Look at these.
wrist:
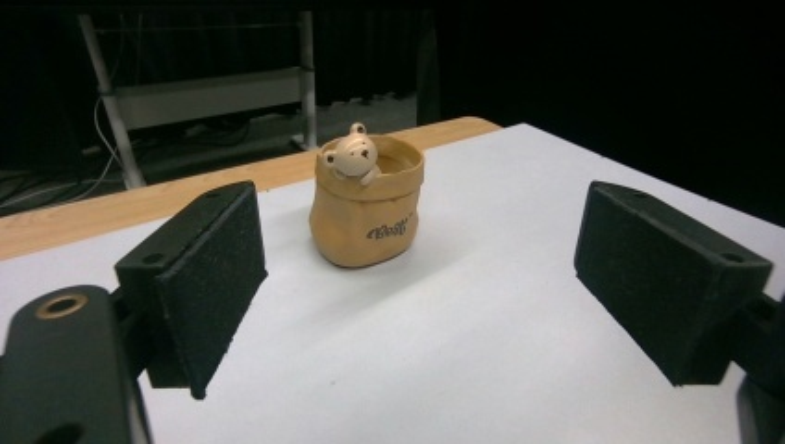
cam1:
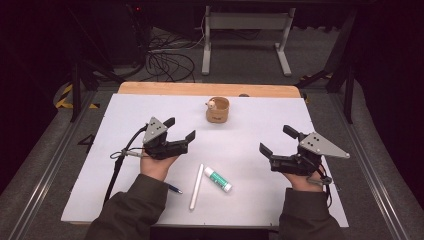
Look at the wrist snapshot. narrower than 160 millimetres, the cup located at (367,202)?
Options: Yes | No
Yes

